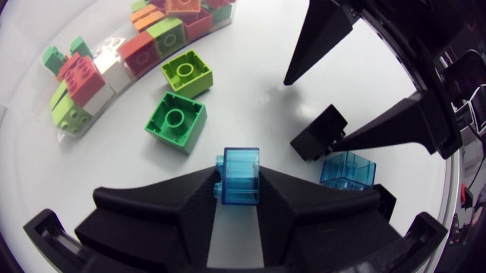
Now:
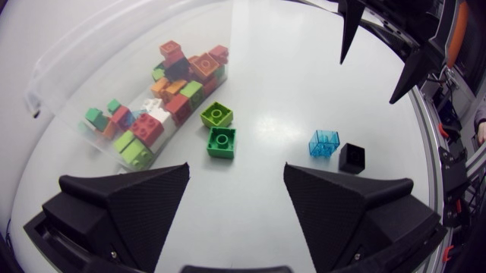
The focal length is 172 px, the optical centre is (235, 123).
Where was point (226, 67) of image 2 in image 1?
[233, 6]
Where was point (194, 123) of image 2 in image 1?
[157, 77]
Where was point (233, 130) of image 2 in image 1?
[198, 106]
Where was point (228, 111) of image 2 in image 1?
[204, 70]
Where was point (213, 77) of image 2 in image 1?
[206, 16]
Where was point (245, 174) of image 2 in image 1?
hidden
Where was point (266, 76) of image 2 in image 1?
[290, 35]
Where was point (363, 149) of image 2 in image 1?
[395, 202]
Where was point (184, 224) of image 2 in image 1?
hidden
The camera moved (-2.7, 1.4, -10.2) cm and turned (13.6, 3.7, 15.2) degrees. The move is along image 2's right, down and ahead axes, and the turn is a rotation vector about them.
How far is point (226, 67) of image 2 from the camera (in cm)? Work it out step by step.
Match in image 1: (233, 6)
Lens distortion: too large to triangulate
Estimated depth ≈ 28.4 cm
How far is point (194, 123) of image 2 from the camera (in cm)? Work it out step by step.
Match in image 1: (157, 77)
Lens distortion: too large to triangulate
Estimated depth ≈ 24.8 cm
